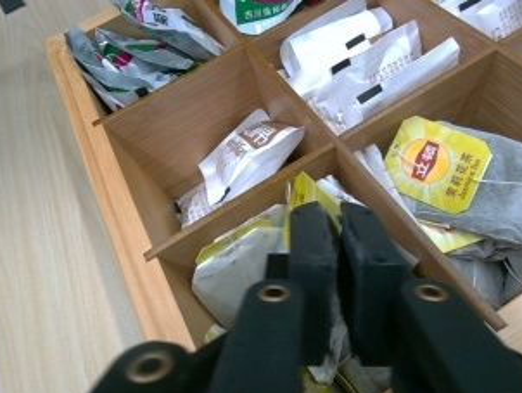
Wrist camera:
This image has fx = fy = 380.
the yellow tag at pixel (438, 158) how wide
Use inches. ~1.2 inches
